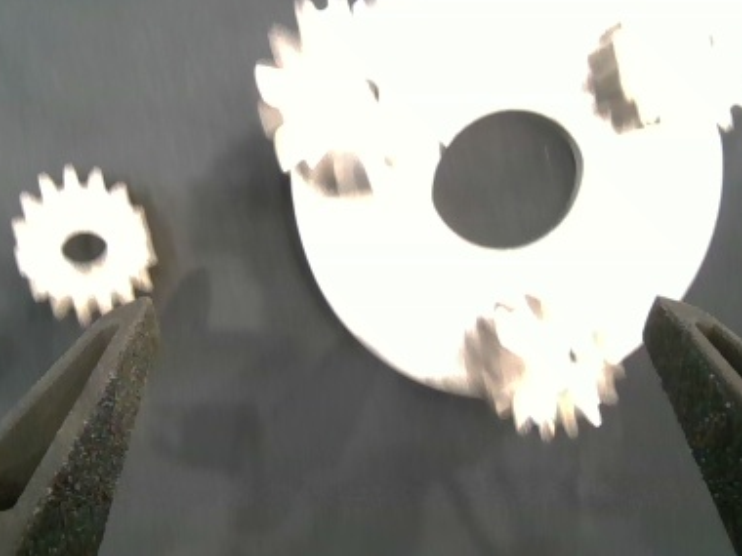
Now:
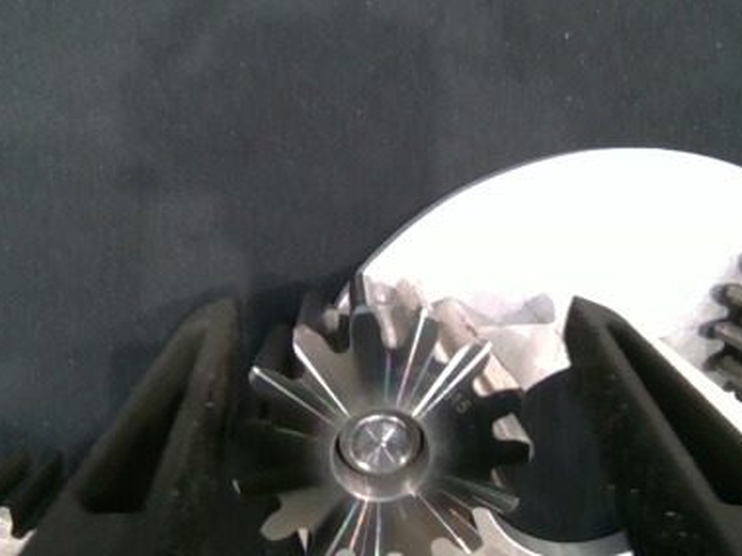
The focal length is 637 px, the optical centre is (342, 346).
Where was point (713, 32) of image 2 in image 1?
out of view
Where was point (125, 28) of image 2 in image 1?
out of view
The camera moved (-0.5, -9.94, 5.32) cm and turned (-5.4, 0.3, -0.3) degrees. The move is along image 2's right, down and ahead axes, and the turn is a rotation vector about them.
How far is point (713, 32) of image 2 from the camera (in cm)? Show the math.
Same point in image 1: out of view, so can't triangulate
Depth by eye ≈ 12.4 cm
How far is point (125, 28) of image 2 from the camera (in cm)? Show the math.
Same point in image 1: out of view, so can't triangulate
Depth by eye ≈ 12.2 cm
